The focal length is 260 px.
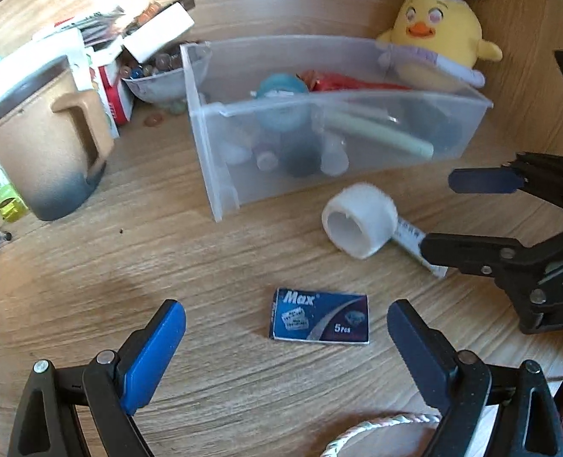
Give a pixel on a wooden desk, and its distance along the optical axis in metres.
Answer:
(73,261), 0.141 metres

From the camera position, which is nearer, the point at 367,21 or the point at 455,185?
the point at 455,185

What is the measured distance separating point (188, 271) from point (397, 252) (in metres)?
0.128

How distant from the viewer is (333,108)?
0.129m

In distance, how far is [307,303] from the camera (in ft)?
0.414

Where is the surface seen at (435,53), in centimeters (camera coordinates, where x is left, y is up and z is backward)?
(-19.8, 22.8, -24.0)

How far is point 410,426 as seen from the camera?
0.090 meters

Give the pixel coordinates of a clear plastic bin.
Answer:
(244, 133)

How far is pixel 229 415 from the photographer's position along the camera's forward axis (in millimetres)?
97

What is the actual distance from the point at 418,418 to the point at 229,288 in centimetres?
12.0

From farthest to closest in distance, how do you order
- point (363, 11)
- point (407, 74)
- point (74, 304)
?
point (363, 11), point (407, 74), point (74, 304)

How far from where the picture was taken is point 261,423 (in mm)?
96

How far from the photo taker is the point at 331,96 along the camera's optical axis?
0.402ft

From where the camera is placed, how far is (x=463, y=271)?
105 mm

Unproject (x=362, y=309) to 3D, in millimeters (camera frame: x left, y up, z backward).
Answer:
(-41, -41, -125)

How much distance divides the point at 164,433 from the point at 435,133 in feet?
0.884

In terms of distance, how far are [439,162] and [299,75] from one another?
17.3cm

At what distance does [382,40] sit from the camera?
0.335m

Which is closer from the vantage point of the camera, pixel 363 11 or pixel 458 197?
pixel 458 197

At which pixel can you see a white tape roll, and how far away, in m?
(358, 221), 0.126 m
